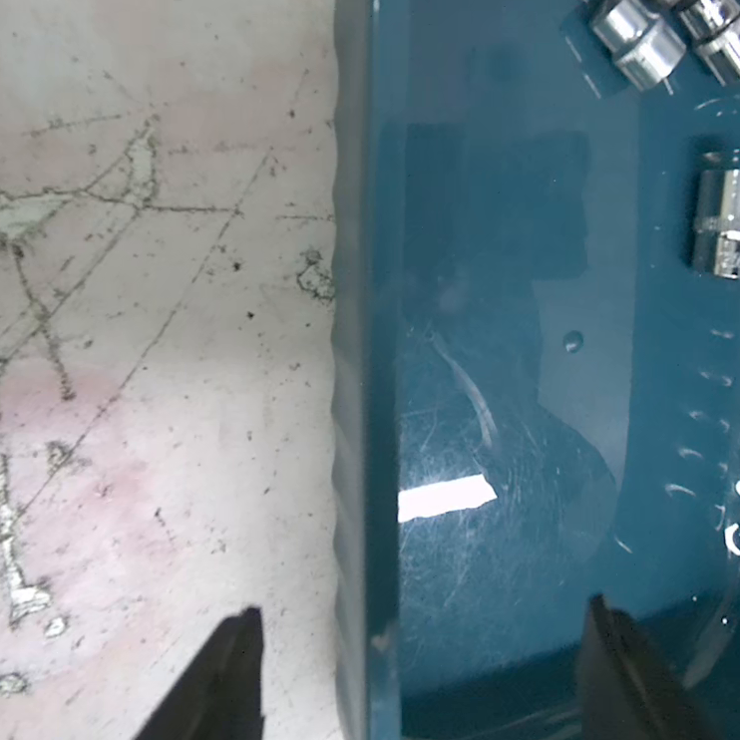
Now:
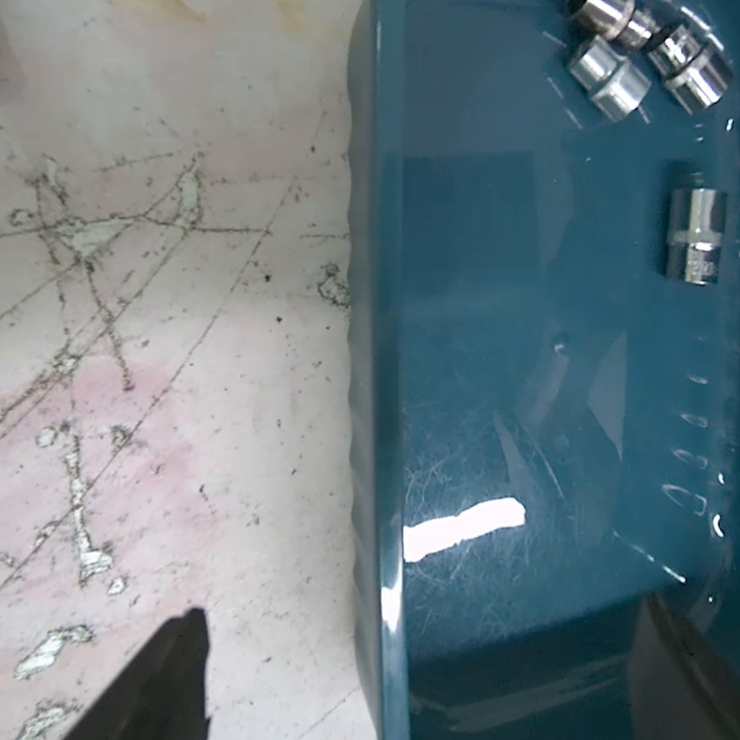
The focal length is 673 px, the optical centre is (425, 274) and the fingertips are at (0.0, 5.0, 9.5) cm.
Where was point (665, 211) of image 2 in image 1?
[693, 194]
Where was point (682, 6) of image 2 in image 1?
out of view
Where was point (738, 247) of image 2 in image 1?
out of view
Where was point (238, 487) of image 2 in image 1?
[201, 509]
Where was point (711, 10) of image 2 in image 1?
out of view
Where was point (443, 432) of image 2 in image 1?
[439, 443]
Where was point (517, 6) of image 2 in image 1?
out of view
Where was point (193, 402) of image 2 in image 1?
[147, 412]
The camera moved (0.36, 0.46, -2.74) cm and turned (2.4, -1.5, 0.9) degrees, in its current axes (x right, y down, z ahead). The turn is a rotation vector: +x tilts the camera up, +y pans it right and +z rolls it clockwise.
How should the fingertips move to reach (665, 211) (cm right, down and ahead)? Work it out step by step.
In image 1: (693, 194)
Lens distortion: small
With the camera's turn undone = (693, 194) rotated by (-2.4, 1.5, -0.9) degrees = (711, 217)
Shift in x = 711 - 665 = 46 px
Pixels from centre = 711 - 425 = 286 px
Depth = (focal length · move right - pixels from centre · move ahead) / shift = (673 · 0.36 - 286 · (-2.74)) / 46 = (242.28 - (-783.64)) / 46 = 1025.92 / 46 = 22.3 cm
Right of the camera = (x - centre x) · depth / focal length = (665 - 425) · 22.3 / 673 = 8.0 cm
Down from the camera = (y - centre y) · depth / focal length = (211 - 274) · 22.3 / 673 = -2.1 cm
From the fingertips = (right, down, depth) - fingertips = (8.0, -2.1, 22.3) - (0.0, 5.0, 9.5) = (8.0, -7.1, 12.8) cm
Would the fingertips close on that exact spot? no
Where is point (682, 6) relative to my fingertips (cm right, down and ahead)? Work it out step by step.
In image 1: out of view, so can't triangulate
Estimated depth ≈ 22.1 cm
Right of the camera ≈ 8.5 cm
Down from the camera ≈ -8.3 cm
From the fingertips = (right, down, depth) - fingertips = (8.5, -8.3, 22.1) - (0.0, 5.0, 9.5) = (8.5, -13.3, 12.6) cm
Would the fingertips close on that exact spot? no
